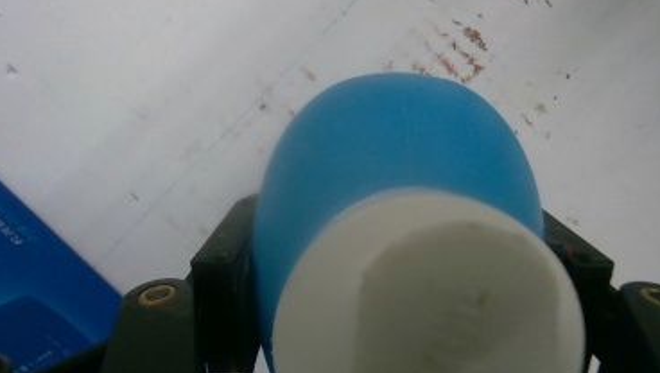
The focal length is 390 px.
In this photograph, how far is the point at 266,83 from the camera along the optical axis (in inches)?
8.84

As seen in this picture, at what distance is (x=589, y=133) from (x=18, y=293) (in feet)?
1.01

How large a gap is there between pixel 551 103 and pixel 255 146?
171mm

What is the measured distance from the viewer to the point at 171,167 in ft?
0.76

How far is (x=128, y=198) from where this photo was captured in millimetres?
236

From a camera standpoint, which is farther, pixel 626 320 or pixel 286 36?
pixel 286 36

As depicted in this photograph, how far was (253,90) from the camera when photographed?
0.740 ft

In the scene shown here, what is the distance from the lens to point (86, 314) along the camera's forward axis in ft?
0.69

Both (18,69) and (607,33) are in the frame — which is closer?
(607,33)

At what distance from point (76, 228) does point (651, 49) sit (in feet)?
1.15

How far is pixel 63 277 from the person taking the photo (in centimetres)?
21.8

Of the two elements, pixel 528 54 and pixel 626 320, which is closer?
pixel 626 320

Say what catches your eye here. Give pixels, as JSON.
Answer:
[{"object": "blue bottle", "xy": [395, 174]}]

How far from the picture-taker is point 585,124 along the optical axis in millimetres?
216

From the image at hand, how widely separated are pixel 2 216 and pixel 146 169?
3.07 inches

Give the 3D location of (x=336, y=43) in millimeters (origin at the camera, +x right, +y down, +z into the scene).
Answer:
(4, -80, 220)

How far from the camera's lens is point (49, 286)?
20.6 centimetres

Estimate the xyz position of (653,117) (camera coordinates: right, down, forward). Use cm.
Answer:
(18.4, -3.9, 21.4)
